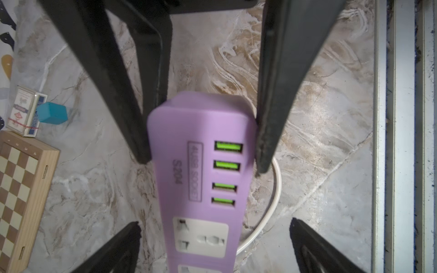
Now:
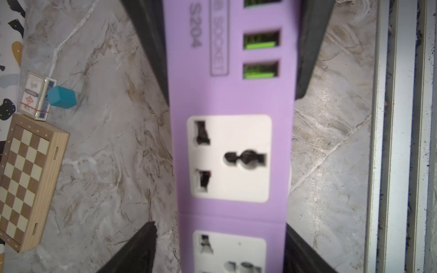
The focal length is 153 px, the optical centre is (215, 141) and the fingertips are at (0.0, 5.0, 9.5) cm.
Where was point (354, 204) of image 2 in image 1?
[358, 225]
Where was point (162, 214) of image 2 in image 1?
[157, 236]
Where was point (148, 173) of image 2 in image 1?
[142, 192]
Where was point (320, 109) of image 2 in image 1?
[320, 126]
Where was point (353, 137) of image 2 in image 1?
[354, 156]
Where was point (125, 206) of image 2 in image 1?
[118, 227]
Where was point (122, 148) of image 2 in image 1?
[115, 166]
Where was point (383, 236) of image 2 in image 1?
[390, 260]
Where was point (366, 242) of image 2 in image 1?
[372, 266]
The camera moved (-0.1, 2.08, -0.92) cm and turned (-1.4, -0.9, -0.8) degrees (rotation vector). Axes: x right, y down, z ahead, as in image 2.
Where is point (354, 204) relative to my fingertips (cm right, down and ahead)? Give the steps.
Same point in image 1: (358, 225)
Lens distortion: small
Without the rotation = (358, 225) rotated by (1.4, 0.9, 0.8) degrees = (359, 223)
Parallax in y = 223 - 204 = 19 px
Pixels from centre = 223 - 141 = 82 px
Depth = (focal length * move down - pixels from centre * move ahead) / parallax = (153 * 2.08 - 82 * (-0.92)) / 19 = (318.24 - (-75.44)) / 19 = 393.68 / 19 = 20.7 cm
Right of the camera: about 18.7 cm
Down from the camera: about 7.8 cm
Offset = (right, down, depth) - fingertips = (18.7, 7.8, 20.7) - (0.0, 5.0, 9.5) = (18.7, 2.8, 11.2) cm
If I closed now, would that point be between the fingertips? no
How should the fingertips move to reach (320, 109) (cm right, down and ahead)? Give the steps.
Same point in image 1: (320, 126)
Lens distortion: small, but non-square pixels can throw off triangulation
Estimated depth: about 22.0 cm
Right of the camera: about 15.1 cm
Down from the camera: about -4.4 cm
Offset = (right, down, depth) - fingertips = (15.1, -4.4, 22.0) - (0.0, 5.0, 9.5) = (15.1, -9.4, 12.5) cm
If I closed now, would that point be between the fingertips? no
